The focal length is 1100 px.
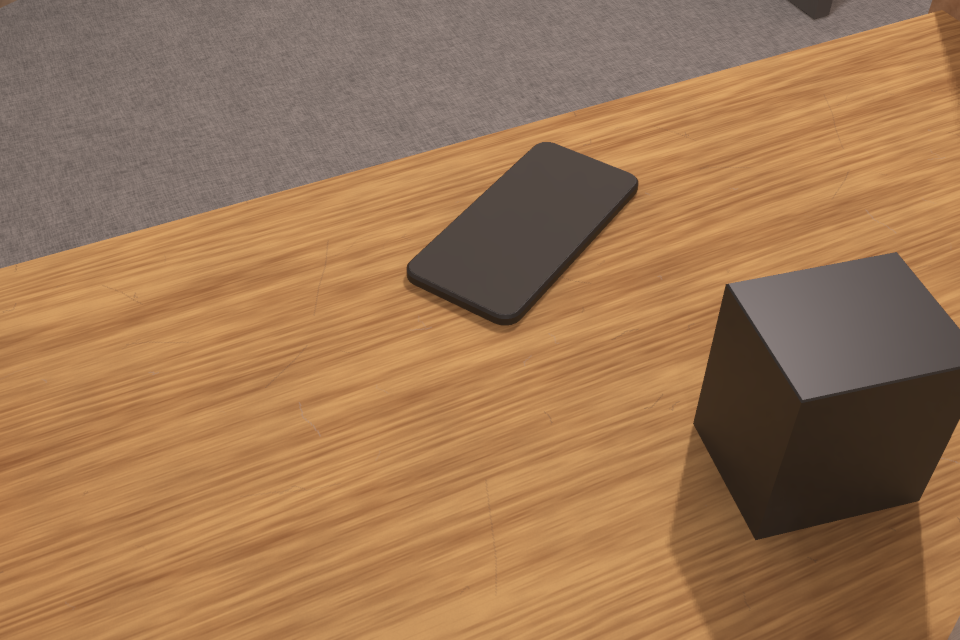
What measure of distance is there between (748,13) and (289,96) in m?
0.860

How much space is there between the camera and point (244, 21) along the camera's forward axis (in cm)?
198.8

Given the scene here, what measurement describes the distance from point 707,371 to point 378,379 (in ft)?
0.552

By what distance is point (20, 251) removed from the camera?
153.9 centimetres

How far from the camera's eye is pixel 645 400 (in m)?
0.565

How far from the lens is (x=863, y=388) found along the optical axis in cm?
44.3

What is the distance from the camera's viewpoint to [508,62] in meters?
1.903

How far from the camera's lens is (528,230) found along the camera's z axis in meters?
0.647

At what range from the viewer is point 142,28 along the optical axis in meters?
1.966

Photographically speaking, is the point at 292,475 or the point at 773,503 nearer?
the point at 773,503

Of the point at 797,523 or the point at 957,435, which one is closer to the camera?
the point at 797,523

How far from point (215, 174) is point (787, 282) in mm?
1315

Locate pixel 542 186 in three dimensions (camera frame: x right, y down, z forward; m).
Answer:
(0.038, -0.082, 0.677)

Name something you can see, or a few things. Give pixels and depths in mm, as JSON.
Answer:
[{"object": "box", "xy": [829, 392], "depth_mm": 441}]

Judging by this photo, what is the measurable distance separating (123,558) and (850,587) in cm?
32.5

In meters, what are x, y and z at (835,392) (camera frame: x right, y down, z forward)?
(0.142, 0.029, 0.441)

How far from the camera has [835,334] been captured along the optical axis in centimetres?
46.4

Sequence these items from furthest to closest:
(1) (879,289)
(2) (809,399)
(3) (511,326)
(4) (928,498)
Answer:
(3) (511,326) → (4) (928,498) → (1) (879,289) → (2) (809,399)
